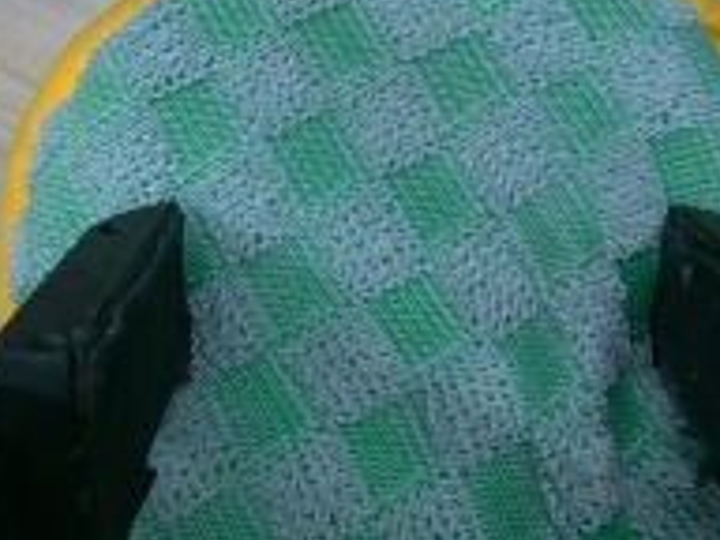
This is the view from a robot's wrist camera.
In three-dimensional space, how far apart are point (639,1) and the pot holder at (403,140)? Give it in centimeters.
3.8
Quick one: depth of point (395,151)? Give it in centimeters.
10.5
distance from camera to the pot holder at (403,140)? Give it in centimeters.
10.6
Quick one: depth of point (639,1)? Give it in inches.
4.3
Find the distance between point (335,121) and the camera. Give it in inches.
4.2
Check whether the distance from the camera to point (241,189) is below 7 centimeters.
no
